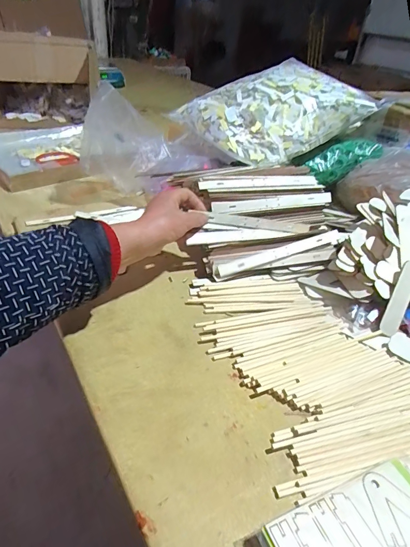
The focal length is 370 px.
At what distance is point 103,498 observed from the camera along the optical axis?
920 mm

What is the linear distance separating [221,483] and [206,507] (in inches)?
0.94

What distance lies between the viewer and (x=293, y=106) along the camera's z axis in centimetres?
70.5

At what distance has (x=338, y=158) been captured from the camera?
2.560ft

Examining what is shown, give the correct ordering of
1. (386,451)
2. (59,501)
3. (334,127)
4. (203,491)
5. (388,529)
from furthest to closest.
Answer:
1. (59,501)
2. (334,127)
3. (386,451)
4. (203,491)
5. (388,529)

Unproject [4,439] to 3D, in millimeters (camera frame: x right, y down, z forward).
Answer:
(-561, 464, 1027)

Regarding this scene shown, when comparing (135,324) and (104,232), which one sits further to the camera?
(135,324)

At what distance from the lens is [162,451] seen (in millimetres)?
337

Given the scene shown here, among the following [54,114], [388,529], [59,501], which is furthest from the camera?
[54,114]

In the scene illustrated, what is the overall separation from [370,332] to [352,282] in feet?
0.254

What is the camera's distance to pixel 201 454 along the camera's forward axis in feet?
1.117

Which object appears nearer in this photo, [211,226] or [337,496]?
[337,496]

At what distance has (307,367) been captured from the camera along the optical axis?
1.378 feet

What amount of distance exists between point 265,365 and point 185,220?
20.8cm

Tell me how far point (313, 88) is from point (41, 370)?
1.111 meters

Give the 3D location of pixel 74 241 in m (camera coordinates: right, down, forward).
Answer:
(-0.133, -0.032, 0.374)

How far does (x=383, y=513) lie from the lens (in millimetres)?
284

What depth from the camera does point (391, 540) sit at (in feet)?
0.885

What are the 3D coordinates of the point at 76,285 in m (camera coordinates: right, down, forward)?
(-0.131, 0.012, 0.373)

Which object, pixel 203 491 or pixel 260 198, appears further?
pixel 260 198

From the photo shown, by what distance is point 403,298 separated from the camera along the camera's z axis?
482 mm

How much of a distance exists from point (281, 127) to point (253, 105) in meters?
0.067

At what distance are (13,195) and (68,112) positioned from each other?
0.605m
